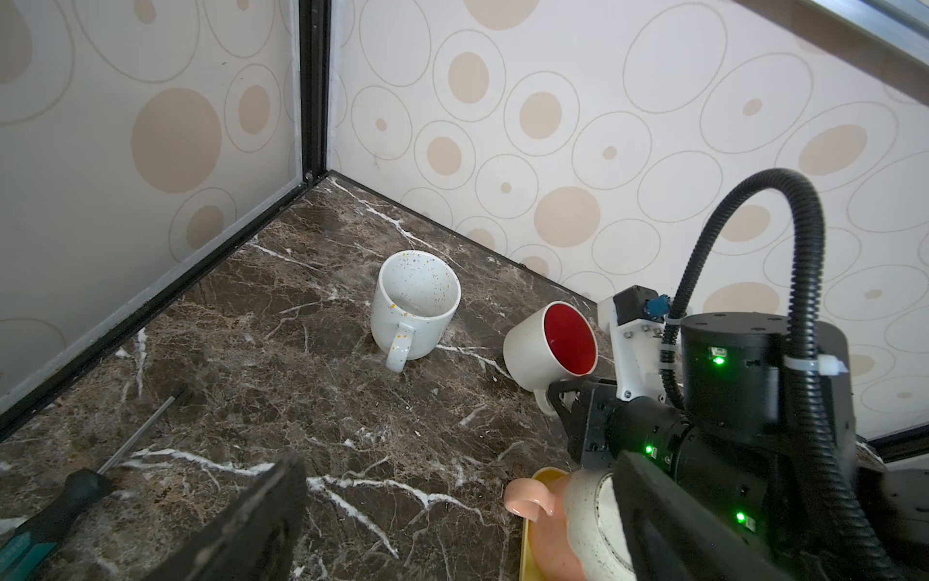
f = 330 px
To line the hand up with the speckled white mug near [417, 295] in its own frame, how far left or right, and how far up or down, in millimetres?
50 millimetres left, then 104 millimetres down
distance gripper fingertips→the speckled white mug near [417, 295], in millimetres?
331 millimetres
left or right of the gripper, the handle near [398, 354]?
left
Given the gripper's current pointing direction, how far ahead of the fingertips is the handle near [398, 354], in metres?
0.186 metres
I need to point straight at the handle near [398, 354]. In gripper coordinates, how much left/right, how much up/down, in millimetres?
55 millimetres left, then 97 millimetres down
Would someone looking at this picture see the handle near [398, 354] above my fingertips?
yes
